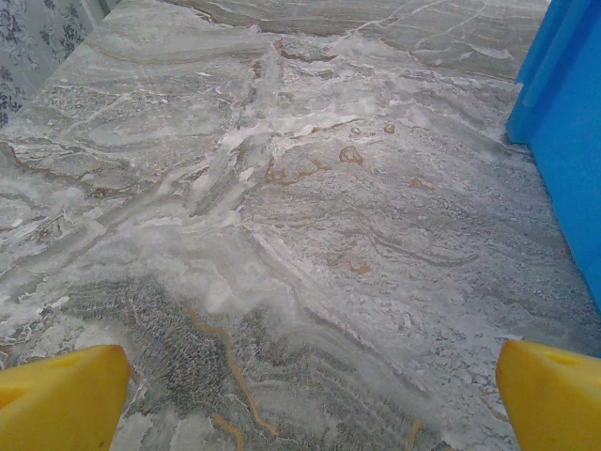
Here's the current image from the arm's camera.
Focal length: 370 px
(1) How far into the scene is the point at [354, 113], counting from the camera, in cm?
Solution: 23.8 cm.
(2) How far into the scene is the point at [173, 326], counting from the camera, in cm?
Solution: 15.8 cm.
(3) How far into the scene is the point at [73, 268], counting from the camera, in cm?
Solution: 17.8 cm.
(4) How far into the scene is the point at [496, 112], counting from the camera, in cm?
Solution: 23.3 cm.
(5) How far into the scene is the point at [280, 296], counting from the camera, in cm?
Solution: 16.5 cm.
(6) How far into the scene is the point at [557, 86], counting from the camera, in cm?
Solution: 17.4 cm.
(7) From where this photo was taken, how far away is the point at [208, 89], in cm?
Solution: 26.2 cm.
